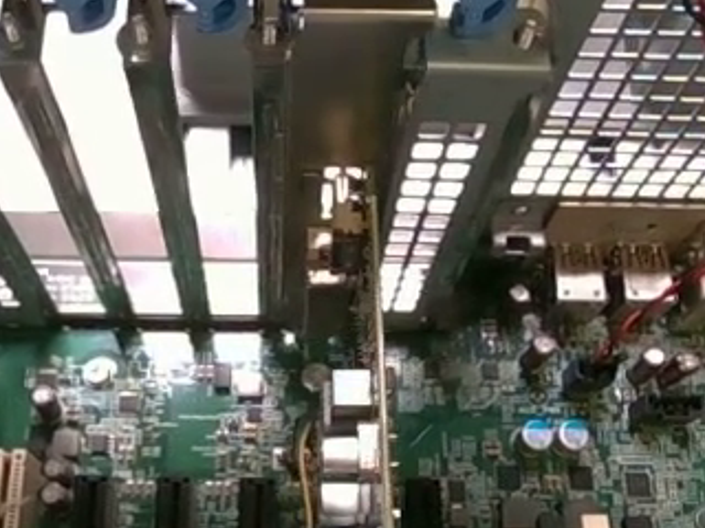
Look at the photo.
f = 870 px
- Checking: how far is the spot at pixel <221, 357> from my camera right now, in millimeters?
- 230 mm
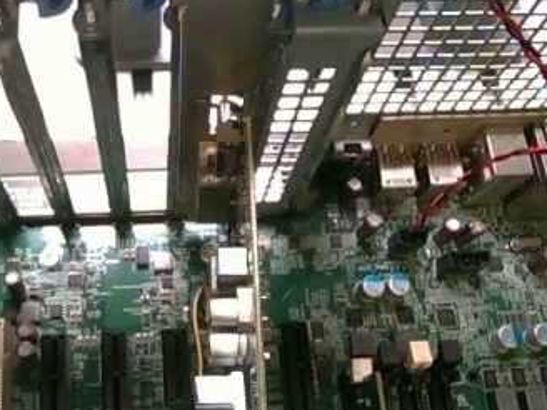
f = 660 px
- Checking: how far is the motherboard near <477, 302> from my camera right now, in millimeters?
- 248 mm
